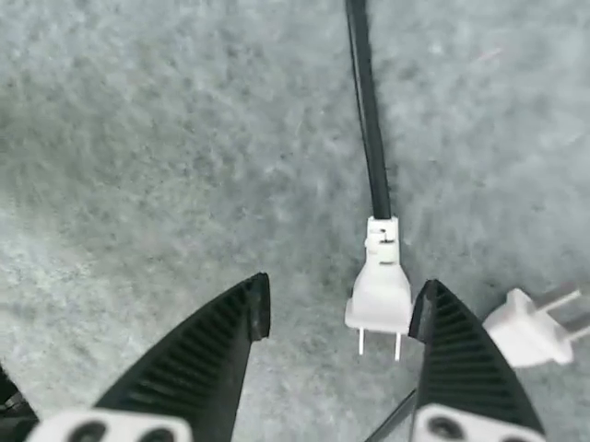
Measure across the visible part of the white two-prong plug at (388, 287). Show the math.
Real span: about 1.9 cm
Edge pixels: (355, 280), (410, 293)
Apparent span = sqrt((410 - 355)^2 + (293 - 280)^2) = 57 px
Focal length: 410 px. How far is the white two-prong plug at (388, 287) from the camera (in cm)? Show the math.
Distance = focal length * real span / apparent span = 410 * 1.9 / 57 = 13.7 cm
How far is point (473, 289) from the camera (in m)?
0.140
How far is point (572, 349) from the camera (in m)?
0.139
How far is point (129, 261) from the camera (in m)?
0.176
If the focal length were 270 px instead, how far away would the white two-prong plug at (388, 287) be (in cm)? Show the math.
Distance = focal length * real span / apparent span = 270 * 1.9 / 57 = 9.0 cm
